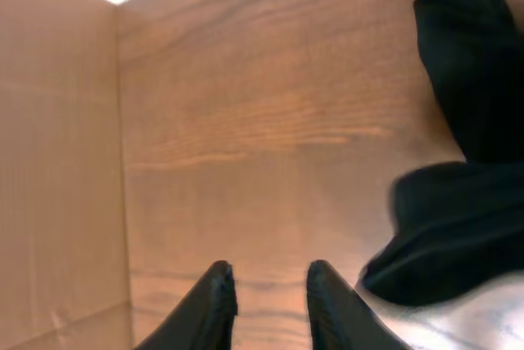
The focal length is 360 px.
- Operator check: the black fabric at [498, 213] left or right of TCP?
- Right
- I want to know how far the black fabric at [498, 213] is from the camera. Measure in cm.
- Roughly 36.8 centimeters
